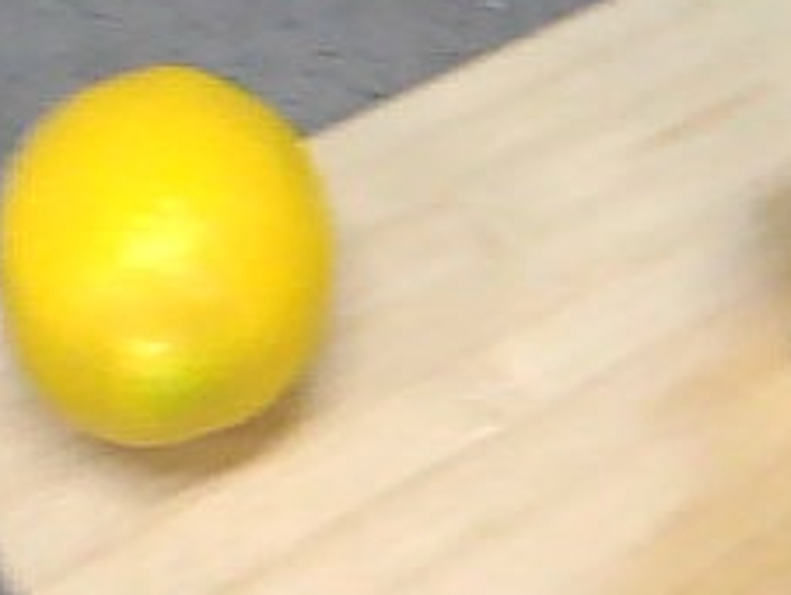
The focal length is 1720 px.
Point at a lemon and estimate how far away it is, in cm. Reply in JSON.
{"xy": [159, 204], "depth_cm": 30.1}
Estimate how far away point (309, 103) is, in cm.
43.7
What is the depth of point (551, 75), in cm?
41.4
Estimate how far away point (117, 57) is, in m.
0.45
